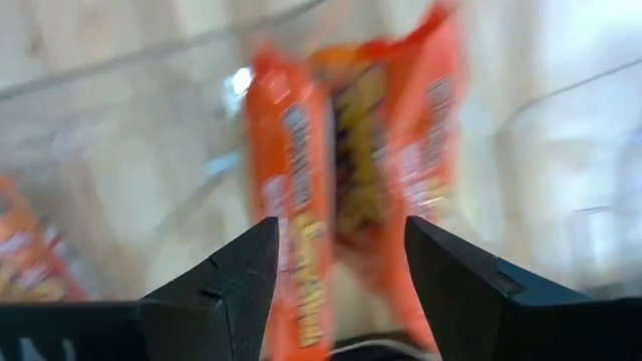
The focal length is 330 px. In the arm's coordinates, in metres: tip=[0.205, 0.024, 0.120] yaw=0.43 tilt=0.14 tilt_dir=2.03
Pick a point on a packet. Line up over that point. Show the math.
Packet: pixel (286, 100)
Where the gripper would land: (342, 199)
Offset right in the picture ~ -0.022 m
Offset up in the picture ~ 0.044 m
Picture right, in the arm's axes = (cos(yaw), sin(yaw)) = (cos(0.43), sin(0.43)) = (0.909, 0.417)
Picture up, in the arm's axes = (-sin(yaw), cos(yaw)) = (-0.417, 0.909)
Move = offset right * picture right + offset up * picture up = -0.022 * (0.909, 0.417) + 0.044 * (-0.417, 0.909) = (-0.038, 0.031) m
New position = tip + move = (0.205, 0.024) + (-0.038, 0.031) = (0.167, 0.055) m
Distance to move = sqrt((-0.038)**2 + 0.031**2) = 0.049 m
Already lined up (within 0.02 m)? 0.049 >= 0.02, so no
